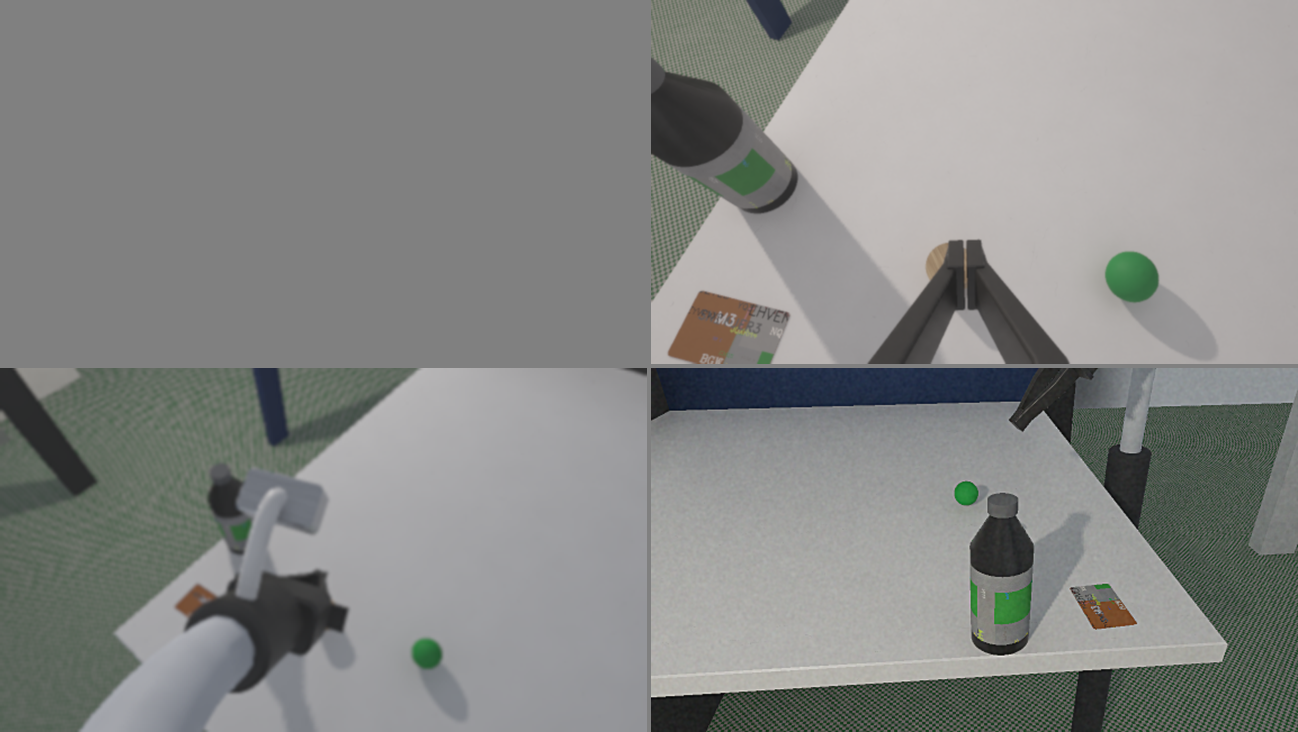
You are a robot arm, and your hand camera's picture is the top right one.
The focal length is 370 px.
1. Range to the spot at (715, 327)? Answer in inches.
12.5 in
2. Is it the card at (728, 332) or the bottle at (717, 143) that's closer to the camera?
the bottle
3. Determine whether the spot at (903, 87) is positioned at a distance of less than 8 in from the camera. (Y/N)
N
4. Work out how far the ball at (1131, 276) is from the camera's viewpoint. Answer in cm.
30.1 cm
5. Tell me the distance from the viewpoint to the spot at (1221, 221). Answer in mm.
364 mm
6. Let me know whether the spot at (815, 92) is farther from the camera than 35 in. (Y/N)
N
